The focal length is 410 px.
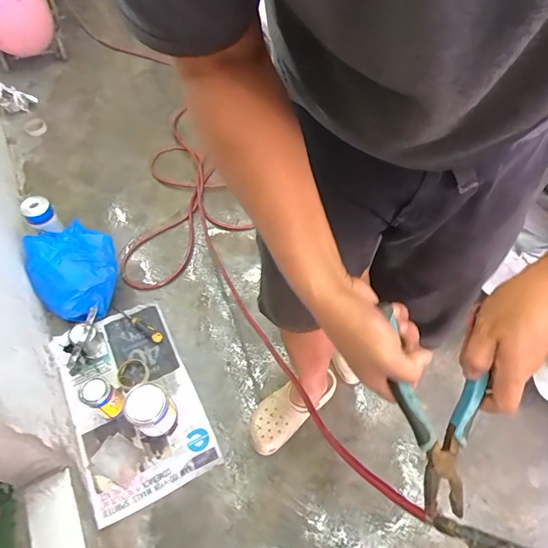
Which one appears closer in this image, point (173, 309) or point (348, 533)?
point (348, 533)

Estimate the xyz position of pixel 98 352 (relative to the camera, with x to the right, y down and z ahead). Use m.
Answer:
(-0.521, 0.232, 1.216)

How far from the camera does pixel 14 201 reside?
5.601 feet

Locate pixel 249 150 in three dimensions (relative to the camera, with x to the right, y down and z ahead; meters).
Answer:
(-0.022, -0.108, 0.358)

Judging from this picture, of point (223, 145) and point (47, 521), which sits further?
point (47, 521)

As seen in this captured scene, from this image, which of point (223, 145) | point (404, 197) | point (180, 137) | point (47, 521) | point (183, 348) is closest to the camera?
point (223, 145)

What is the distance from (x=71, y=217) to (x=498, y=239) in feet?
4.504

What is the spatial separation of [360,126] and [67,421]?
41.57 inches

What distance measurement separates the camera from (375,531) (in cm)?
97.1

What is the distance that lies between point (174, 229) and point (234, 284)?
351 millimetres

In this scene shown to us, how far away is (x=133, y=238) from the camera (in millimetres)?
1445

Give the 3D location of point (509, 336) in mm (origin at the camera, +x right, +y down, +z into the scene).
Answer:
(205, 55, 356)

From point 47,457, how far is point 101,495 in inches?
7.60

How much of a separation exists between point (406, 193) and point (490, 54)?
10.57 inches

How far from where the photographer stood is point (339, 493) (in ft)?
3.325

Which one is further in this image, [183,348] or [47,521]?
[183,348]

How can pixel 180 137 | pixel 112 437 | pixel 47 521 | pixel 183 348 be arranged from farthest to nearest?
pixel 180 137 > pixel 183 348 > pixel 112 437 > pixel 47 521

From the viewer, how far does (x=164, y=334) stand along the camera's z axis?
123.0 cm

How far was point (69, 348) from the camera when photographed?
1193 mm

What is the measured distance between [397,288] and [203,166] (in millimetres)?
1136

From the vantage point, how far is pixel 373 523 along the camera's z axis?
980 mm

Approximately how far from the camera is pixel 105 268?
1222 millimetres

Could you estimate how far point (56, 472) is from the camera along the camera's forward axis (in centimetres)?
92.3
